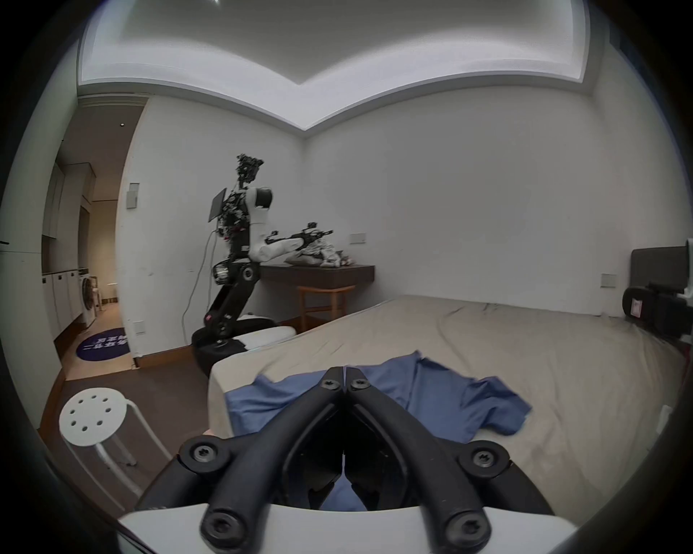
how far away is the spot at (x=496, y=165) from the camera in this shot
Maybe 1.09 m.
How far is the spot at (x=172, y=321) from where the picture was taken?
1.25 m, roughly.
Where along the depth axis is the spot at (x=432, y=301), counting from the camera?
Somewhere near 1.37 m.
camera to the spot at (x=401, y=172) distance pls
Around 1.55 m.
